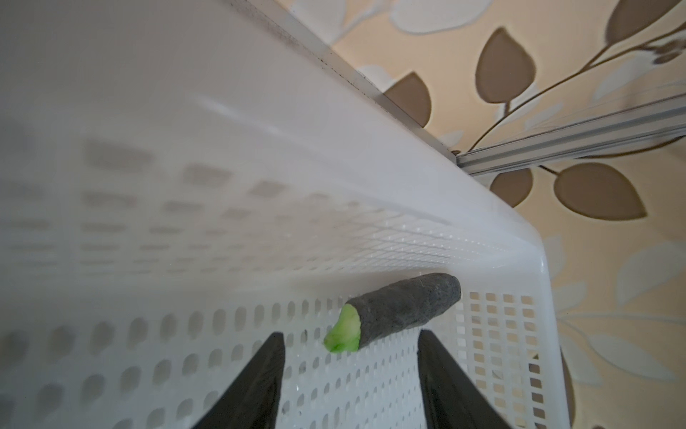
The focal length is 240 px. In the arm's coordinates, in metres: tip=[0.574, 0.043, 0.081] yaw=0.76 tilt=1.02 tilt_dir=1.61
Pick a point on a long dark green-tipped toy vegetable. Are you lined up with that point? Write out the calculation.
Long dark green-tipped toy vegetable: pixel (398, 307)
Going straight down, the gripper lands at: (272, 323)
Offset right in the picture ≈ 0.079 m
Offset up in the picture ≈ 0.002 m
Picture right, in the arm's axes = (cos(yaw), sin(yaw)) = (cos(0.76), sin(0.76)) = (0.725, 0.689)
Picture up, in the arm's axes = (-sin(yaw), cos(yaw)) = (-0.689, 0.725)
Move = offset right · picture right + offset up · picture up = 0.079 · (0.725, 0.689) + 0.002 · (-0.689, 0.725) = (0.056, 0.056) m
Goal = tip + move = (0.574, 0.043) + (0.056, 0.056) = (0.630, 0.099) m
Distance to move = √(0.056² + 0.056²) = 0.079 m
Lined up (within 0.02 m)? 0.079 ≥ 0.02, so no
